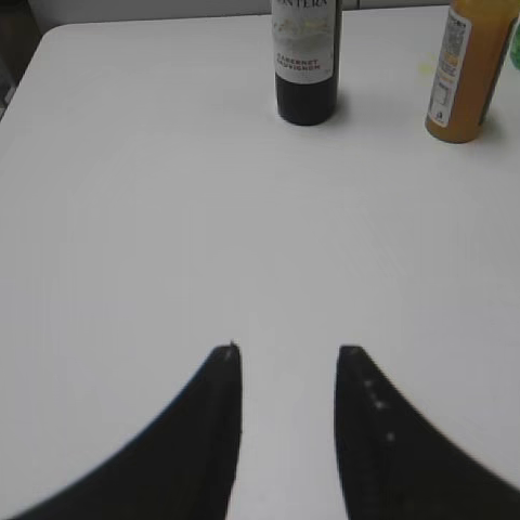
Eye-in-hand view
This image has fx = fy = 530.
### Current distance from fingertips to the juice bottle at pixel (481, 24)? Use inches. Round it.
15

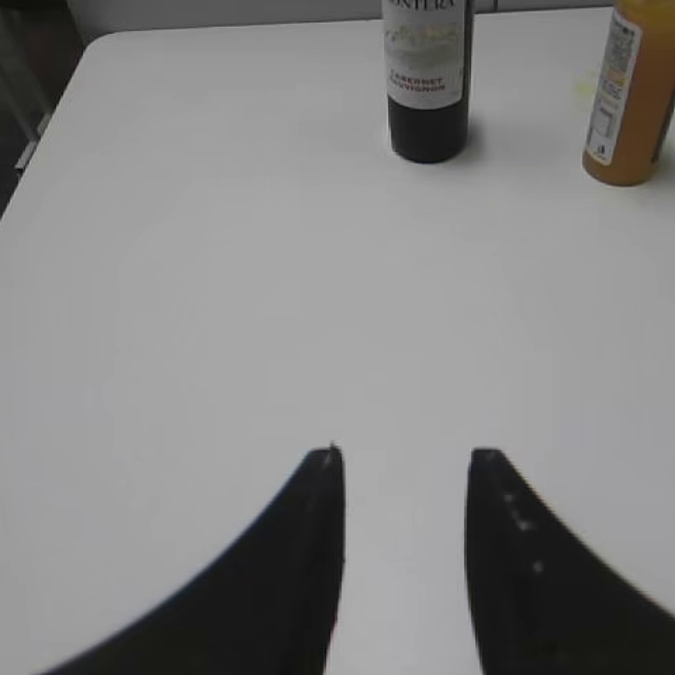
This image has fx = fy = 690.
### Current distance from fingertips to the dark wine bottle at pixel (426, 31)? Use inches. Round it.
15

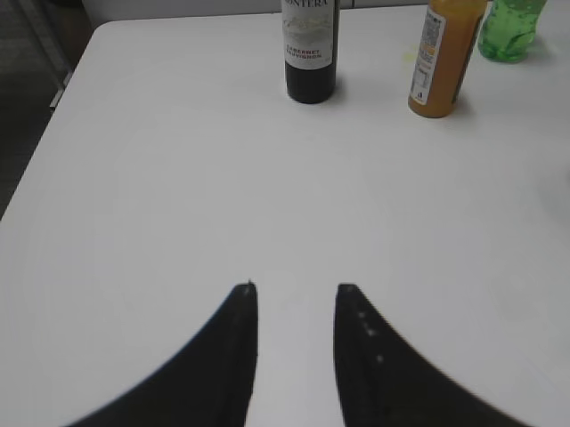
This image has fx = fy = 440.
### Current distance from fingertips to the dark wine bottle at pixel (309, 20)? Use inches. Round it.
15

